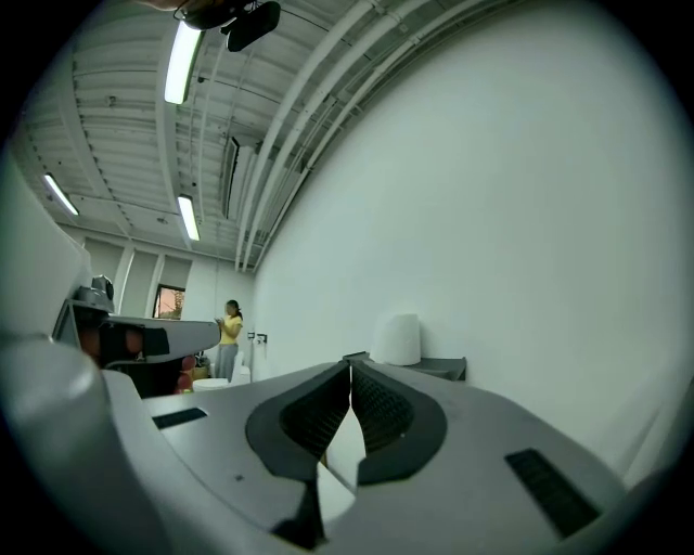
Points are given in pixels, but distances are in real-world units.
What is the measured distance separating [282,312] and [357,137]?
1525 mm

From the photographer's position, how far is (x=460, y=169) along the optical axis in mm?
365

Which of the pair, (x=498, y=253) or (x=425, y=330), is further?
(x=425, y=330)

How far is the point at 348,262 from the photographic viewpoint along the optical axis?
0.718 m

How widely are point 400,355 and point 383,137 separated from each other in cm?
97.4

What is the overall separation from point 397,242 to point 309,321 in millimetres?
675

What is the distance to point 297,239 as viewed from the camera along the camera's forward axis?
143.8cm

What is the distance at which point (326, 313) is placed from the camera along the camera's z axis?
785 mm

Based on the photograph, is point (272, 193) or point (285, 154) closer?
point (285, 154)

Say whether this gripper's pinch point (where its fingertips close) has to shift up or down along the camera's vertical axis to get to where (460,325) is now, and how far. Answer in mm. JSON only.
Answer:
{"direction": "down", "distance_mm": 52}

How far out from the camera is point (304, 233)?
4.314 feet

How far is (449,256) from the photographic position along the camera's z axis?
0.369 metres

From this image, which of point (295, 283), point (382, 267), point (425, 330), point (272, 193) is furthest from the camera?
point (272, 193)

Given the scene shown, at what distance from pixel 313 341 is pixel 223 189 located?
2.318 meters

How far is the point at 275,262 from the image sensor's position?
2028 millimetres

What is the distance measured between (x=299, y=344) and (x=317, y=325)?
0.265m

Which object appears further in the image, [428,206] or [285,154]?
[285,154]

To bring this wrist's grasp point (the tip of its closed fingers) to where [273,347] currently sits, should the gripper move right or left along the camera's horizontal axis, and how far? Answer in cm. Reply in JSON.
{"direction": "left", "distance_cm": 76.2}

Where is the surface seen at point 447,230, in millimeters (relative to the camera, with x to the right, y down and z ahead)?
(253, -126, 383)

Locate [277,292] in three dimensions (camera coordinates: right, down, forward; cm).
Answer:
(-79.6, 14.9, 169.0)

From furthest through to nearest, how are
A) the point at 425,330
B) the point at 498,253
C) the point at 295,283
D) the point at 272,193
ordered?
1. the point at 272,193
2. the point at 295,283
3. the point at 425,330
4. the point at 498,253

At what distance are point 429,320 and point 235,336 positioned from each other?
316.1 cm

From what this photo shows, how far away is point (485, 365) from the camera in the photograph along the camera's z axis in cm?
25.2

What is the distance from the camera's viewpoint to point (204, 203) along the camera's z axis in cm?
209.3

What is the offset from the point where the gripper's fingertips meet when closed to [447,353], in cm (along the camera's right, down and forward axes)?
(22.7, 11.9, 21.6)

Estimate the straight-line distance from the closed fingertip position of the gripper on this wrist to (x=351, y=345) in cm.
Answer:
53.0

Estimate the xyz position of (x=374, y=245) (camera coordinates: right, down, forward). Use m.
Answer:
(0.091, -0.123, 0.602)
